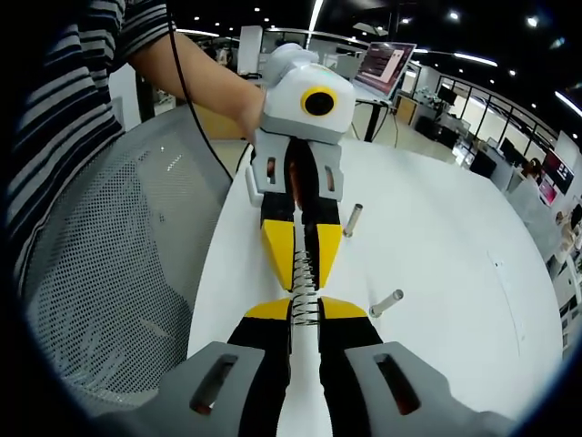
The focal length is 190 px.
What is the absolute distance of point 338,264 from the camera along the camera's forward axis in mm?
250

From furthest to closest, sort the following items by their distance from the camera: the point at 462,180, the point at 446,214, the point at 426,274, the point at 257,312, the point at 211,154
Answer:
the point at 462,180, the point at 446,214, the point at 211,154, the point at 426,274, the point at 257,312

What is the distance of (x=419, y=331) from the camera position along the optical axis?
0.179m

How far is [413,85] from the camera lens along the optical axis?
12.759 ft

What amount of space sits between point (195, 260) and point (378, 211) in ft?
1.053

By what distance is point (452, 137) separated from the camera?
3.447 meters

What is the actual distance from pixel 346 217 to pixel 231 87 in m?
0.266

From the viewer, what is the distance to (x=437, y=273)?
24.7cm

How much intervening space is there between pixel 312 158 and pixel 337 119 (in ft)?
0.136

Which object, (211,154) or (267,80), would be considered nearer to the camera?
(267,80)

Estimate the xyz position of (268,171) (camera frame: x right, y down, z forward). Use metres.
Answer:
(-0.023, -0.035, 0.149)

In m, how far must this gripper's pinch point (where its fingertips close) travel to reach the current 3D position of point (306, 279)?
0.018

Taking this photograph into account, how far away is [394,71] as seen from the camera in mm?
451

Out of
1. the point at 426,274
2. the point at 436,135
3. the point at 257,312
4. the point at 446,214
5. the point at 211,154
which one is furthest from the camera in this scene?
the point at 436,135

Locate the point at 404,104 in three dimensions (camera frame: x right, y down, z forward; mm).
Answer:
(2749, -2904, 3831)

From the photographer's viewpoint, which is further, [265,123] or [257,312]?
[265,123]

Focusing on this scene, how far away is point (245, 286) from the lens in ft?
0.702

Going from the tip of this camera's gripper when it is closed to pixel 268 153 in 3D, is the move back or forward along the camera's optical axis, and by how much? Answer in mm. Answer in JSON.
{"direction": "forward", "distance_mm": 23}

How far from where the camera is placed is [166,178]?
8.61 inches

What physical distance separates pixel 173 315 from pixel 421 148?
4.055 metres

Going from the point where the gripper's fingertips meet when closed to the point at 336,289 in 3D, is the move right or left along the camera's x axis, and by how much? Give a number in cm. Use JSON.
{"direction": "right", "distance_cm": 4.3}

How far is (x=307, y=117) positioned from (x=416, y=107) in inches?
206.25

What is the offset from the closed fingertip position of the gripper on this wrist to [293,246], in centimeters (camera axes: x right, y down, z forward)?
(-0.7, -4.2, 0.2)

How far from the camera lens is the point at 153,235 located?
190 millimetres

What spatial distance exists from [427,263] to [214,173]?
40.1 cm

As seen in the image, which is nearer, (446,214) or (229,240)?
(229,240)

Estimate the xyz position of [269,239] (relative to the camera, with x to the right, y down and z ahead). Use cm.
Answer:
(-1.9, 1.5, 12.5)
